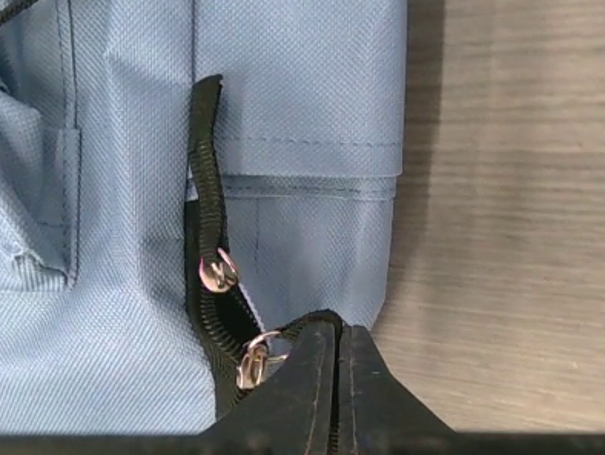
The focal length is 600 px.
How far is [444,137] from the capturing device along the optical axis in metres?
0.188

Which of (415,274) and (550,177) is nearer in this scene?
(550,177)

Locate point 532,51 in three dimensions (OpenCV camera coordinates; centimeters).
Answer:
(6.6, -5.1, 17.2)

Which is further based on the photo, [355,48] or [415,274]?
[415,274]

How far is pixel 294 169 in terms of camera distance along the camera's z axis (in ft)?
0.571

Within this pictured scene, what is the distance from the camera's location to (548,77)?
0.560ft

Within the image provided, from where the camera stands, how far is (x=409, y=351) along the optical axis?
0.207 meters

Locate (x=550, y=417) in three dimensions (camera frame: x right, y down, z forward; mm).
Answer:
(81, 62, 187)

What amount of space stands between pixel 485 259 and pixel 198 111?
9.8cm

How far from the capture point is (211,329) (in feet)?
0.545

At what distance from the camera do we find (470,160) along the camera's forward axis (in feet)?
0.607

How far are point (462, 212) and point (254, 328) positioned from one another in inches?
2.99

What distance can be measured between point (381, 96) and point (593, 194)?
6.8 cm

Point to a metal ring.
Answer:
[260, 351]

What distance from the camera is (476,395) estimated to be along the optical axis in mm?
198

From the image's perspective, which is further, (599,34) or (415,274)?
(415,274)

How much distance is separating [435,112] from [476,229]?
0.128 feet

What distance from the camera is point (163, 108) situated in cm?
17.9
